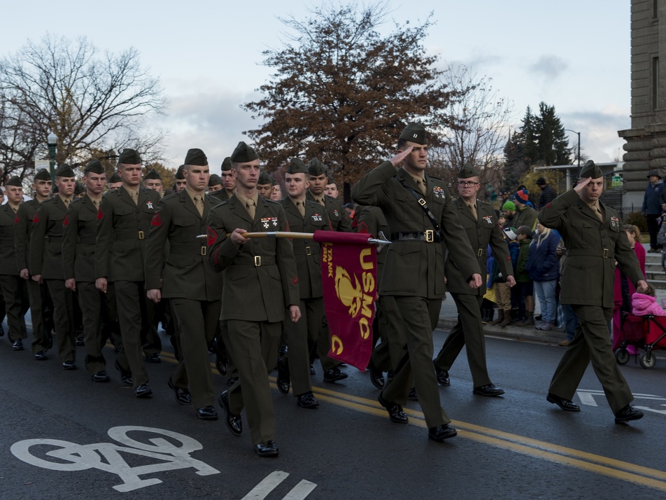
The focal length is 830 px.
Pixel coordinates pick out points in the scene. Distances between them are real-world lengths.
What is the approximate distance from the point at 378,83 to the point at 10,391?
25692 mm

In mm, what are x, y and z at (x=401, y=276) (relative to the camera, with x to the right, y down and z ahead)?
(533, 210, 6454)

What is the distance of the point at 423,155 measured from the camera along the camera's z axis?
6447 mm

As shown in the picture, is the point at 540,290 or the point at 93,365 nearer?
the point at 93,365

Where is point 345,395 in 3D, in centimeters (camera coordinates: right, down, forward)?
(12, 142, 807)

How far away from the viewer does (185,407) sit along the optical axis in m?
7.62

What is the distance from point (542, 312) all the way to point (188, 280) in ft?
23.0

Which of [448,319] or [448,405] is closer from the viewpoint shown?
[448,405]

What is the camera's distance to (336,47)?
106 feet

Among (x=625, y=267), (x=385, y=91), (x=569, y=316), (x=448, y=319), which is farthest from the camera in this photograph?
(x=385, y=91)

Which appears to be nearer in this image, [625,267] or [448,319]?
[625,267]

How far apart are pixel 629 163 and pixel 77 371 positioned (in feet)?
92.5

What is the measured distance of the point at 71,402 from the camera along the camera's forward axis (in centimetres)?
790

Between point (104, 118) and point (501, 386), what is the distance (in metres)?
48.4

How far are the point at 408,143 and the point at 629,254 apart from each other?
2348 millimetres

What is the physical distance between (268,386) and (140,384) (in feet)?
8.47

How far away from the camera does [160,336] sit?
42.1 ft

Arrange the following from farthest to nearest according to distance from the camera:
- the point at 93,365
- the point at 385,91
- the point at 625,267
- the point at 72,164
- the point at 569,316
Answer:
1. the point at 72,164
2. the point at 385,91
3. the point at 569,316
4. the point at 93,365
5. the point at 625,267

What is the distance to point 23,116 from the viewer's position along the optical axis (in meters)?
49.5

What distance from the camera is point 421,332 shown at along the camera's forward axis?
6278mm

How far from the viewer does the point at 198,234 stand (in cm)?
739

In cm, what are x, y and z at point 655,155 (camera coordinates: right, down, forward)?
(1157, -338, 2966)

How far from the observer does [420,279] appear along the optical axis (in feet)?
21.1
